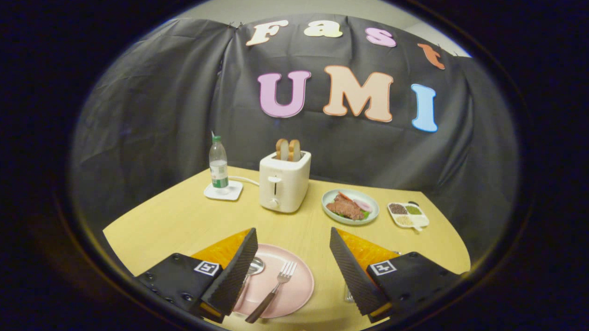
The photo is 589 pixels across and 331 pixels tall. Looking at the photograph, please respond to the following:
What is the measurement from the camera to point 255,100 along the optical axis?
29.77 inches

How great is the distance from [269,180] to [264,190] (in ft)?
0.187

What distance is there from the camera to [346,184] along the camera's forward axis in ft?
2.467

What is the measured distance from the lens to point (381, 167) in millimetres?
677

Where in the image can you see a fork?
(274, 290)

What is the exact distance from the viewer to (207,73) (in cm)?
68.2

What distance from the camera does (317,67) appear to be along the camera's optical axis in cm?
62.0

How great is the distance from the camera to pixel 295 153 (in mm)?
486

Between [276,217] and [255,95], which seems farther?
[255,95]

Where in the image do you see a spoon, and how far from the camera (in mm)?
(254,266), 234 mm

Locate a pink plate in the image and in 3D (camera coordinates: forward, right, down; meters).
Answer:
[295,276], at (0.221, 0.000, 0.248)

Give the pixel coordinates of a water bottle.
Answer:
(219, 168)

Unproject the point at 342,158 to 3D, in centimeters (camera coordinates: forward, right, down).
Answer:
(72.5, 23.7, -3.8)

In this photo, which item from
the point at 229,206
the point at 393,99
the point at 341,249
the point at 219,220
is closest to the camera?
the point at 341,249

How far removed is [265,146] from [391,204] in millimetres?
686

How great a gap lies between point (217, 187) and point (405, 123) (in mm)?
886

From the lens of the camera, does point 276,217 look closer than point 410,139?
Yes

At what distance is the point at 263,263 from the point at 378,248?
0.258m

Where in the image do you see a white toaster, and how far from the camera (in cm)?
(282,183), 41.0 cm

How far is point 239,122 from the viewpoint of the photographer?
815 mm

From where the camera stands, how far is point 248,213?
0.430 metres

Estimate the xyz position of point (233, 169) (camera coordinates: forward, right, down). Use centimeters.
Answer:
(74.6, -31.7, 2.3)

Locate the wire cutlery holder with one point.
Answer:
(348, 293)
